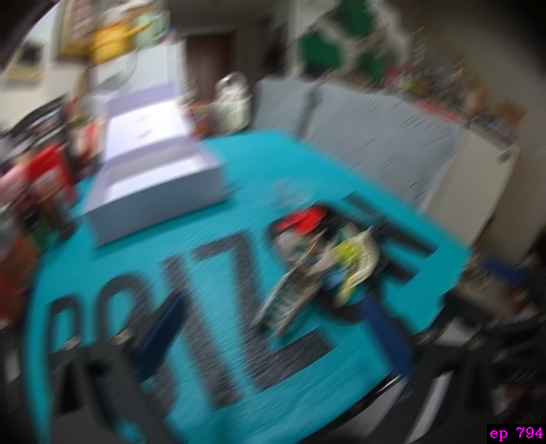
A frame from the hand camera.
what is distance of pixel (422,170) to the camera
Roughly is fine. That's 369 mm.
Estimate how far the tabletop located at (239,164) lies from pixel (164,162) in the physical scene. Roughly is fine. I get 179 mm.
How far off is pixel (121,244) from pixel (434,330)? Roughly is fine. ~405 mm
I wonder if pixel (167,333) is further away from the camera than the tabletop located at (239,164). No.
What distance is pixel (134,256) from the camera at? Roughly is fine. 221 mm.
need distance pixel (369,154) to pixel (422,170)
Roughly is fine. Straight line: 151 mm.
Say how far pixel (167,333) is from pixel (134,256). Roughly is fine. ~189 mm
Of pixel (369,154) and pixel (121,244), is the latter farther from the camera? No.
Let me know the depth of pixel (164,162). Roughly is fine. Maybe 419 mm.
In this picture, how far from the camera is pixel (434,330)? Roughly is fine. 159 mm from the camera.
